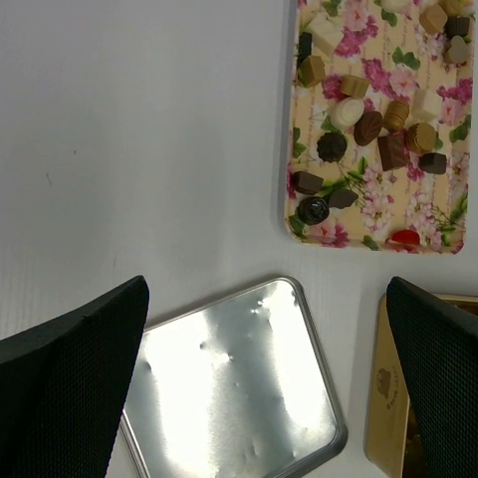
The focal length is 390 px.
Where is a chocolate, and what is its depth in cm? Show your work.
Pixel: (368, 125)
Endpoints: (356, 142), (379, 113)
Size in pixels = √((379 − 356)² + (142 − 113)²) = 37 px
True size ≈ 3.6 cm
Distance = focal length × true size / size in pixels = 390 × 3.6 / 37 = 37.9 cm
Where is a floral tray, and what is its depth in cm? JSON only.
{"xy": [425, 213], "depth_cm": 42.2}
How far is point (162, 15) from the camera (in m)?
0.331
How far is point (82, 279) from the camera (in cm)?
30.9
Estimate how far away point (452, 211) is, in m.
0.432
